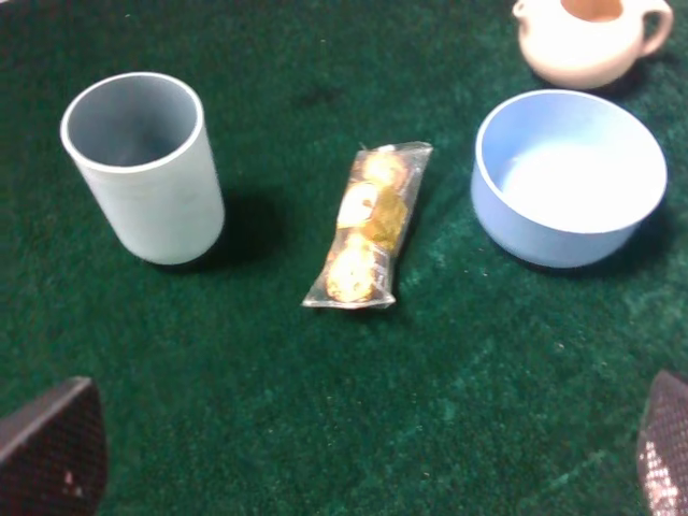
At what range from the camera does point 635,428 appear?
1.211 ft

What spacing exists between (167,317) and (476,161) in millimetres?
214

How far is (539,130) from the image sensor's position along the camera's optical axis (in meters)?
0.451

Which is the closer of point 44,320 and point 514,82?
point 44,320

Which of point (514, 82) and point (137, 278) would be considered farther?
point (514, 82)

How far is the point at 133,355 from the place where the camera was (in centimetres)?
38.6

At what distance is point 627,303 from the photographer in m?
0.411

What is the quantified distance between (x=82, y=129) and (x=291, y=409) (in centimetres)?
19.3

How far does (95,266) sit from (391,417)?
0.687 ft

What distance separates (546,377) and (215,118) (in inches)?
11.65

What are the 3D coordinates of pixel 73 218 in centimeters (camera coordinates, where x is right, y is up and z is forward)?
(-18.0, 2.4, 43.9)

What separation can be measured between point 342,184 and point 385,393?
0.155 m

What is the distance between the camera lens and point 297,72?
0.518 meters

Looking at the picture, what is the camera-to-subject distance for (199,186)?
0.368 m

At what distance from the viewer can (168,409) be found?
369 mm

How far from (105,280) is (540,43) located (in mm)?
348

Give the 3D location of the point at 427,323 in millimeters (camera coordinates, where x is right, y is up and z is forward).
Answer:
(51, -42, 401)

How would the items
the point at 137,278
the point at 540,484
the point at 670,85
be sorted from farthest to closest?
the point at 670,85 → the point at 137,278 → the point at 540,484

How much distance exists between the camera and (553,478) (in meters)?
0.354

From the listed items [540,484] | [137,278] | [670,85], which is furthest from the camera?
[670,85]

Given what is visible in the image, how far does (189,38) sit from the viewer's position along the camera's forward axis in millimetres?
538

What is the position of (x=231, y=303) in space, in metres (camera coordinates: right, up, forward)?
(-0.070, -0.031, 0.406)

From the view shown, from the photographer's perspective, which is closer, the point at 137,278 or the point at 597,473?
the point at 597,473
